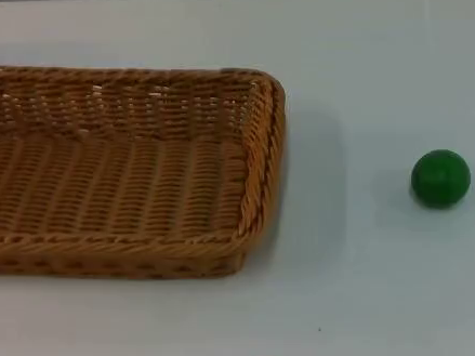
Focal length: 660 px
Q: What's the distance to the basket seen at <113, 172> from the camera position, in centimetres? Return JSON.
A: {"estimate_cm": 52.6}
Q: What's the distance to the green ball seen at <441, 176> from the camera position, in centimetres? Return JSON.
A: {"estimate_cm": 47.7}
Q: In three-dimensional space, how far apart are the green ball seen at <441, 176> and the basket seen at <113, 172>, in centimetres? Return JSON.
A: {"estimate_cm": 25.7}
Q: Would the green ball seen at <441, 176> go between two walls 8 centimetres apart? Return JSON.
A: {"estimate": true}
